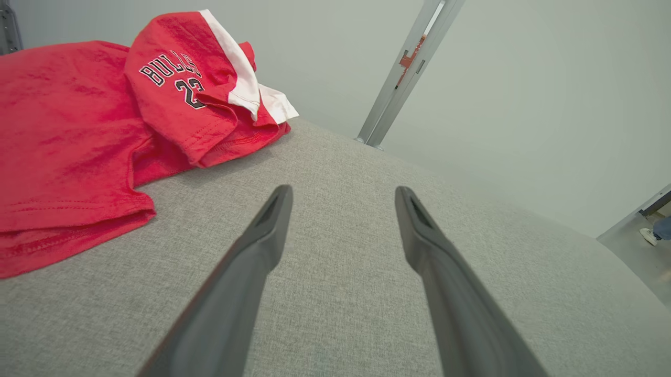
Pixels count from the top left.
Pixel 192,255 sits 18.1 centimeters from the camera.
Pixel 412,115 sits 70.6 centimeters from the camera.
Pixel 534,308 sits 27.2 centimeters from the camera.
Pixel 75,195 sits 16.1 centimeters from the camera.
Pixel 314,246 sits 22.5 centimeters from the camera.
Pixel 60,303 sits 13.5 centimeters from the camera.
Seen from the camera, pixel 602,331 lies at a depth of 29.0 centimeters.
